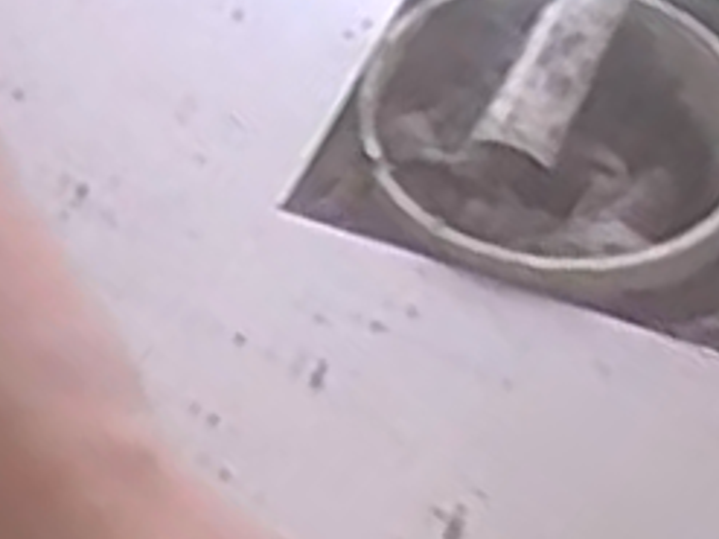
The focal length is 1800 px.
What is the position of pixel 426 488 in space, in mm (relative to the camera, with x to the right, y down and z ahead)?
(16, 52, 427)

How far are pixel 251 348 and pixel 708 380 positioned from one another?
4.50 inches

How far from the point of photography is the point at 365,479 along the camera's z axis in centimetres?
42.9

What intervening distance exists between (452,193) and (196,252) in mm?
80

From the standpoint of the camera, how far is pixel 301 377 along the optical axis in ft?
1.473

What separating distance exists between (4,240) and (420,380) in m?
0.173

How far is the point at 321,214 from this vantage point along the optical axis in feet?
1.575

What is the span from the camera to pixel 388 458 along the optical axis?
432 mm

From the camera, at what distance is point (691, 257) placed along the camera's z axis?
0.478 m

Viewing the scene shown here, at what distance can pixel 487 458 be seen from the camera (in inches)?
16.93

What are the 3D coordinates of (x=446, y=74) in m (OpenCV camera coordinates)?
(0.025, -0.056, 0.527)

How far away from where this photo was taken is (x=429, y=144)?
512 mm

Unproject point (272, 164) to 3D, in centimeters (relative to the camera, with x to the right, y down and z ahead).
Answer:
(-2.3, -2.8, 48.7)

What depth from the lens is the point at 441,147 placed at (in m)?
0.512

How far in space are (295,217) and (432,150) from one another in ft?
0.177

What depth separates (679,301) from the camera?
0.466 m
